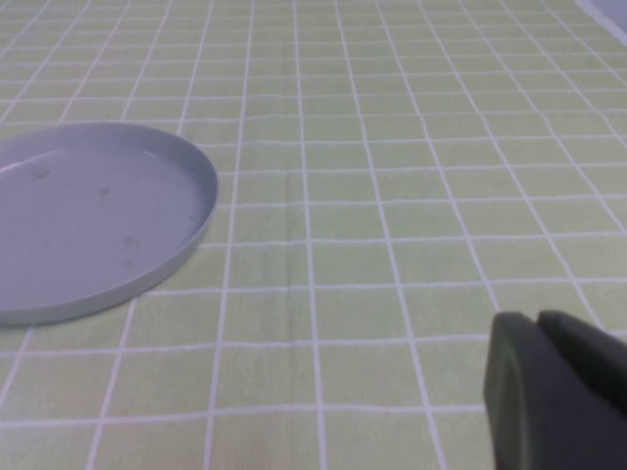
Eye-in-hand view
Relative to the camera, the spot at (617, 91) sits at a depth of 553 millimeters.
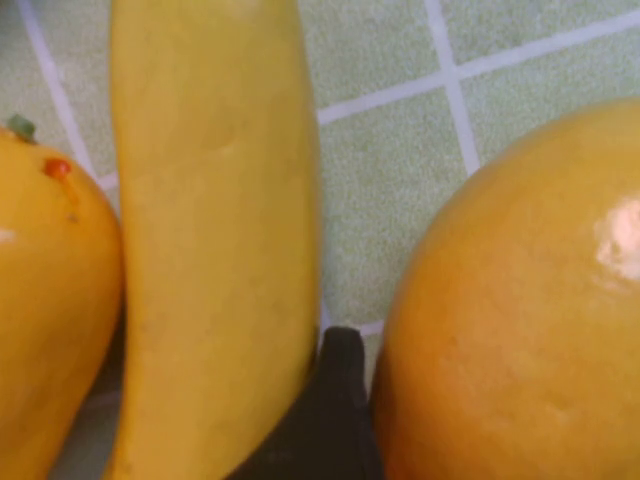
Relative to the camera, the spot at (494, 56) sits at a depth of 121 millimeters.
